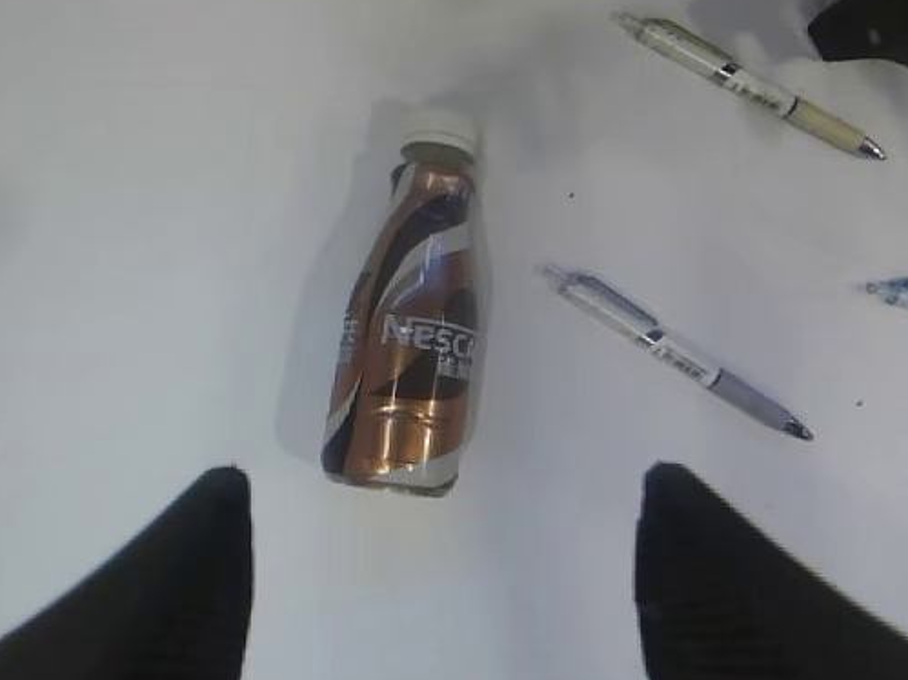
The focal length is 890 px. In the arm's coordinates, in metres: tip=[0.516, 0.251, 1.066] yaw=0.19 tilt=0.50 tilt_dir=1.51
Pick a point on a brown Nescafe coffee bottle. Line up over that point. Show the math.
Brown Nescafe coffee bottle: pixel (399, 410)
Spot straight below the gripper: (359, 440)
Offset right in the image ≈ 0.016 m
Offset up in the image ≈ 0.012 m
Image right, in the arm's axes = (cos(yaw), sin(yaw)) = (cos(0.19), sin(0.19)) = (0.982, 0.189)
Image up, in the arm's axes = (-sin(yaw), cos(yaw)) = (-0.189, 0.982)
Move = offset right × image right + offset up × image up = 0.016 × (0.982, 0.189) + 0.012 × (-0.189, 0.982) = (0.013, 0.015) m
New position = tip + move = (0.516, 0.251) + (0.013, 0.015) = (0.529, 0.266) m
Distance to move = √(0.013² + 0.015²) = 0.01985 m
Lined up to begin with (within 0.02 m)? 0.01985 < 0.02, so yes
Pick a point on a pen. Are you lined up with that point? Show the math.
Pen: pixel (666, 37)
Spot straight below the gripper: (359, 440)
Offset right in the image ≈ 0.147 m
Offset up in the image ≈ 0.192 m
Image right, in the arm's axes = (cos(yaw), sin(yaw)) = (cos(0.19), sin(0.19)) = (0.982, 0.189)
Image up, in the arm's axes = (-sin(yaw), cos(yaw)) = (-0.189, 0.982)
Move = offset right × image right + offset up × image up = 0.147 × (0.982, 0.189) + 0.192 × (-0.189, 0.982) = (0.108, 0.216) m
New position = tip + move = (0.516, 0.251) + (0.108, 0.216) = (0.624, 0.467) m
Distance to move = √(0.108² + 0.216²) = 0.241 m
Lined up (within 0.02 m)? 0.241 ≥ 0.02, so no
